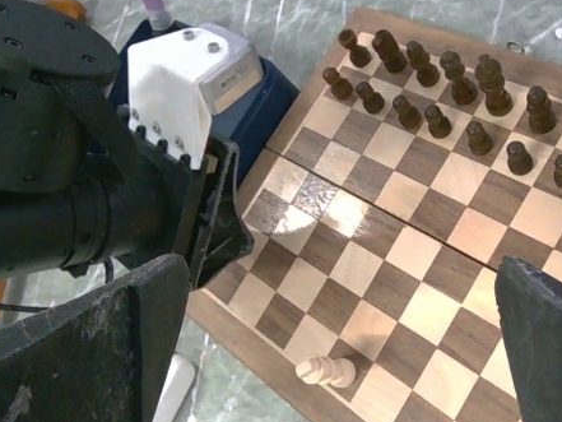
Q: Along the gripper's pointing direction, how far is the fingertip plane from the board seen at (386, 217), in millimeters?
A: 158 millimeters
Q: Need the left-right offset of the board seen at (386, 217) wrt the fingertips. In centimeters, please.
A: 2.2 centimeters right
